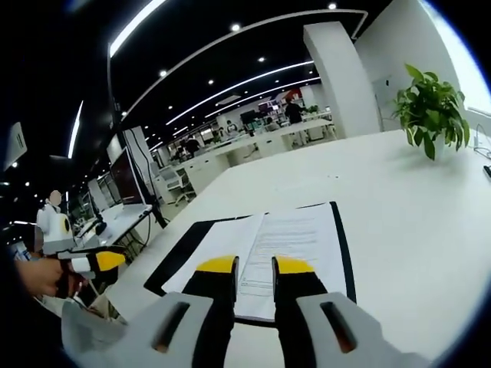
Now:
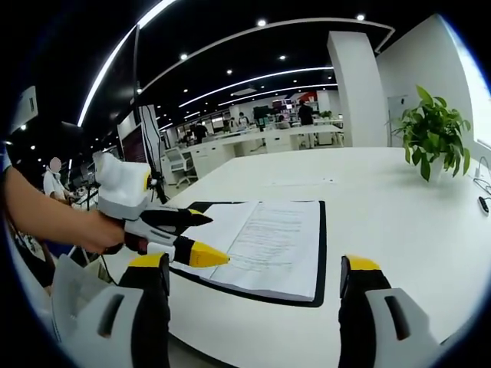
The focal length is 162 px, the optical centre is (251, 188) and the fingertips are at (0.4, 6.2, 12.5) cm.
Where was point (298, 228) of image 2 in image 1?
[314, 237]
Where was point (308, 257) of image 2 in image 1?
[331, 270]
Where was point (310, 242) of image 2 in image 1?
[330, 252]
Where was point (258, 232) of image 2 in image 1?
[270, 250]
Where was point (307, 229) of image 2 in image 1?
[323, 238]
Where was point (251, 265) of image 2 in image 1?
[269, 290]
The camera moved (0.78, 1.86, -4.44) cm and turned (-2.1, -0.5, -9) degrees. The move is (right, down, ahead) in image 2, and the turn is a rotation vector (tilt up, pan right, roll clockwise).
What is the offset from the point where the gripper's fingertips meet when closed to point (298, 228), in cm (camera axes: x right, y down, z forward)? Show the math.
Match in image 1: (314, 237)
Lens distortion: too large to triangulate
Estimated depth: about 34.8 cm
Right of the camera: about 10.6 cm
Down from the camera: about 9.1 cm
From the fingertips = (right, down, depth) - fingertips = (10.6, 9.1, 34.8) - (0.4, 6.2, 12.5) = (10.2, 2.9, 22.3) cm
Between the fingers? no
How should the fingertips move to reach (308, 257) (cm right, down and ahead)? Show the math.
Match in image 1: (331, 270)
Lens distortion: too large to triangulate
Estimated depth: about 26.2 cm
Right of the camera: about 10.2 cm
Down from the camera: about 12.5 cm
From the fingertips = (right, down, depth) - fingertips = (10.2, 12.5, 26.2) - (0.4, 6.2, 12.5) = (9.8, 6.3, 13.7) cm
Between the fingers? no
